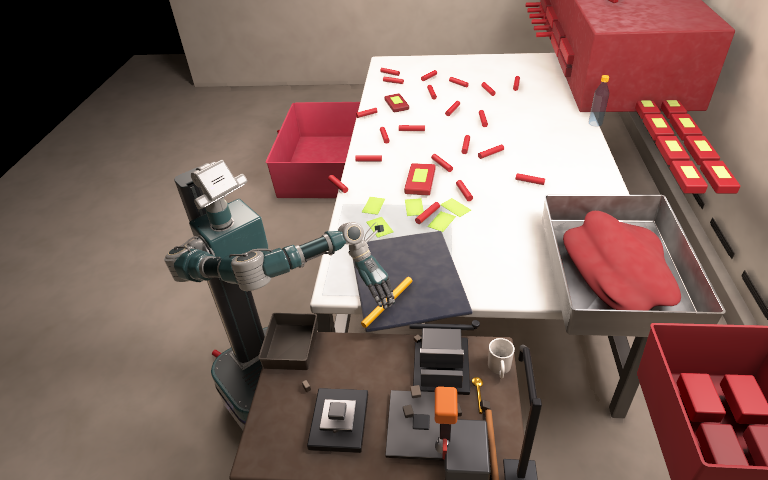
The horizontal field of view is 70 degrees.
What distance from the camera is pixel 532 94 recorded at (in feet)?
10.36

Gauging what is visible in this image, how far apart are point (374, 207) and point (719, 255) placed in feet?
6.39

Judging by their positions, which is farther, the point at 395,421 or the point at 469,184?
the point at 469,184

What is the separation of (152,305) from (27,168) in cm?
215.2

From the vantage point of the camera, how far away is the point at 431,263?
6.854ft

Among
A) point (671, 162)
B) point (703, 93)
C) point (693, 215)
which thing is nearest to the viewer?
point (671, 162)

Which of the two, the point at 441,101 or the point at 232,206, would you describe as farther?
the point at 441,101

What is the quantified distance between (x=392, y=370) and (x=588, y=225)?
0.94 metres

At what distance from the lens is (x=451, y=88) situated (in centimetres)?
327.6

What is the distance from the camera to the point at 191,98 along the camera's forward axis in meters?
5.11

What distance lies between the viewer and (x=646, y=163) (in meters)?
3.84

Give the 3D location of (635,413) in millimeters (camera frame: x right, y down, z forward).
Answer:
(1109, 765, 2406)

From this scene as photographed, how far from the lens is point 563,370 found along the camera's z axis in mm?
2597

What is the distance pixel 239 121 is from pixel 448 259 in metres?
3.20

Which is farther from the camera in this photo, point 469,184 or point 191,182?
point 469,184

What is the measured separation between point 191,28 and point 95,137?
1.29 m

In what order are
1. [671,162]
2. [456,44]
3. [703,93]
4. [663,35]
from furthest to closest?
[456,44], [703,93], [663,35], [671,162]

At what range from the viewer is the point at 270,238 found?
3.47 meters

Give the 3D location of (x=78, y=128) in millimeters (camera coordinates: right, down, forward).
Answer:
(-2671, -975, 4774)

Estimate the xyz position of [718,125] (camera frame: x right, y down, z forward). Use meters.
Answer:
(1.824, -0.624, 2.976)

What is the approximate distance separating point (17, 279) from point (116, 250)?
1.877 feet

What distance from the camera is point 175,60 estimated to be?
5.86 metres

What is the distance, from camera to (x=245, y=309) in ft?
7.39
